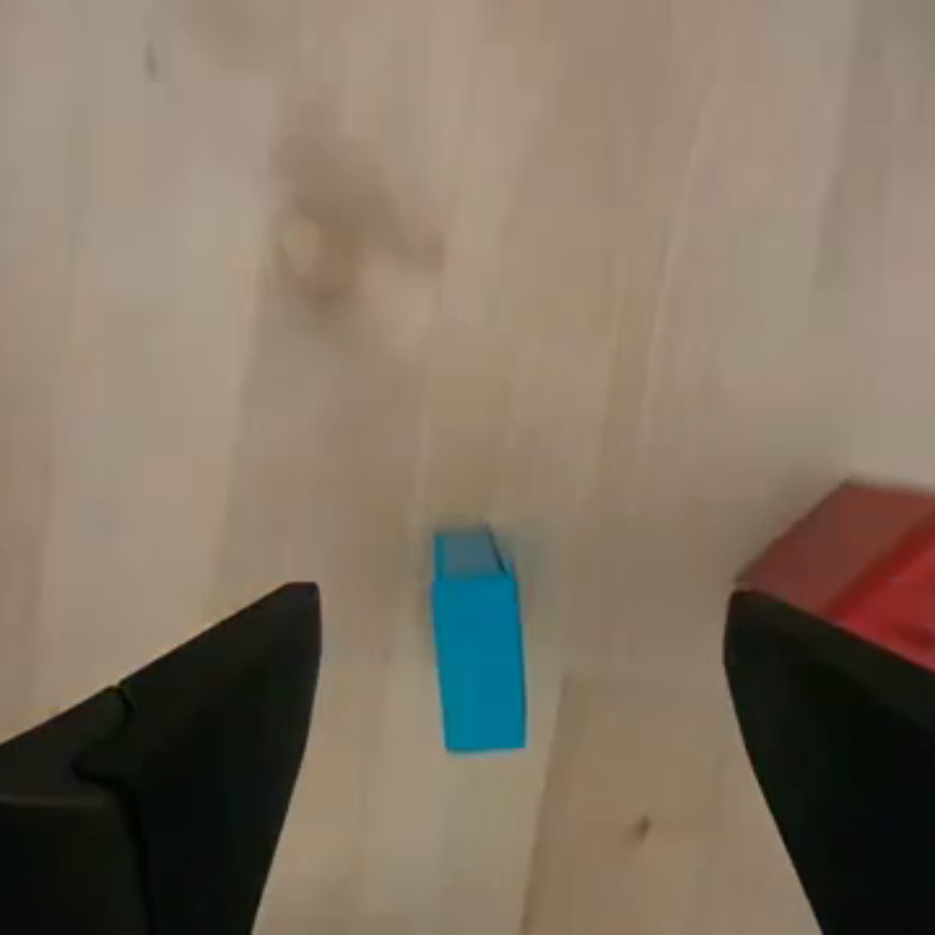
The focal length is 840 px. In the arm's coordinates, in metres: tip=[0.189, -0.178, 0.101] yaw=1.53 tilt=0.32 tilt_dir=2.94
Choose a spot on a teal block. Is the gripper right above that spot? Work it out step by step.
Teal block: pixel (476, 640)
Where the gripper would land: (482, 569)
Offset right in the image ≈ -0.001 m
Offset up in the image ≈ -0.013 m
Image right, in the arm's axes = (cos(yaw), sin(yaw)) = (cos(1.53), sin(1.53)) = (0.041, 0.999)
Image up, in the arm's axes = (-sin(yaw), cos(yaw)) = (-0.999, 0.041)
Move = offset right × image right + offset up × image up = -0.001 × (0.041, 0.999) + (-0.013) × (-0.999, 0.041) = (0.013, -0.002) m
Goal = tip + move = (0.189, -0.178) + (0.013, -0.002) = (0.202, -0.180) m
Length of the move = √(0.013² + (-0.002)²) = 0.013 m
Lined up (within 0.02 m)? 0.013 < 0.02, so yes
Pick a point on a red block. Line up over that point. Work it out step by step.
Red block: pixel (902, 577)
Where the gripper would land: (482, 569)
Offset right in the image ≈ 0.082 m
Offset up in the image ≈ -0.003 m
Image right, in the arm's axes = (cos(yaw), sin(yaw)) = (cos(1.53), sin(1.53)) = (0.041, 0.999)
Image up, in the arm's axes = (-sin(yaw), cos(yaw)) = (-0.999, 0.041)
Move = offset right × image right + offset up × image up = 0.082 × (0.041, 0.999) + (-0.003) × (-0.999, 0.041) = (0.006, 0.082) m
Goal = tip + move = (0.189, -0.178) + (0.006, 0.082) = (0.195, -0.096) m
Length of the move = √(0.006² + 0.082²) = 0.082 m
Lined up before moving (within 0.02 m)? 0.082 ≥ 0.02, so no
